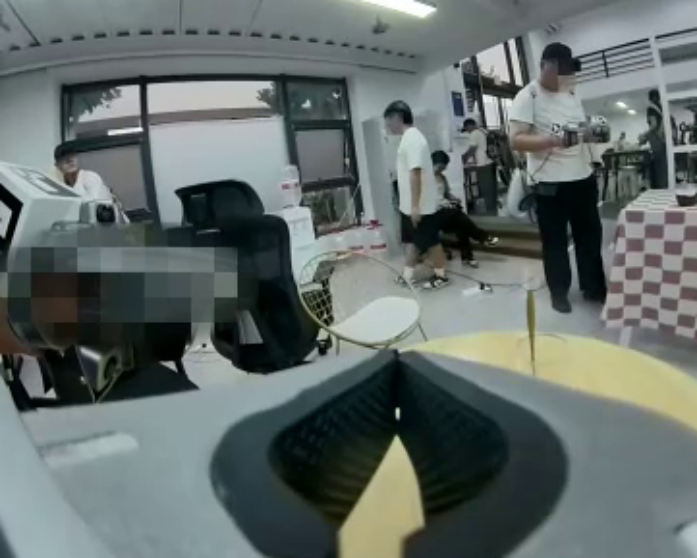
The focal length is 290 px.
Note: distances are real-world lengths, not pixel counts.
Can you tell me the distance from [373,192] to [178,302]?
3.985 m

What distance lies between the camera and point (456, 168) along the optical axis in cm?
406.4

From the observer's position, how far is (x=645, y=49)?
10.893ft

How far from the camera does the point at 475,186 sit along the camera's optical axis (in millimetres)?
4777

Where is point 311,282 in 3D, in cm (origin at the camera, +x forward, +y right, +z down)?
(152.8, -18.8, 2.2)

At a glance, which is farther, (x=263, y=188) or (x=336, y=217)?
(x=336, y=217)

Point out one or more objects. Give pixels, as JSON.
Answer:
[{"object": "checkered table", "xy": [696, 263]}, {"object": "spoon", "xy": [531, 331]}]

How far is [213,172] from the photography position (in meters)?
3.378

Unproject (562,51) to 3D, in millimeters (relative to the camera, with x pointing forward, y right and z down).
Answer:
(1107, 1284, -1318)

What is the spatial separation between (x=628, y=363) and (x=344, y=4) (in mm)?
3573

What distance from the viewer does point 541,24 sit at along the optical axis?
2136mm

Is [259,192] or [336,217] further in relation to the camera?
[336,217]

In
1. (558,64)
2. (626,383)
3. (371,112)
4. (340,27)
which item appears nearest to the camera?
(626,383)

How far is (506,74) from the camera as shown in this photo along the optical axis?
4978 millimetres

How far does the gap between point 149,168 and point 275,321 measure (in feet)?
9.786

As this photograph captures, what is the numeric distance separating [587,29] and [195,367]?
32.879 feet

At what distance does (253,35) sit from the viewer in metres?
2.678

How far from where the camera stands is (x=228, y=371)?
1.972 meters
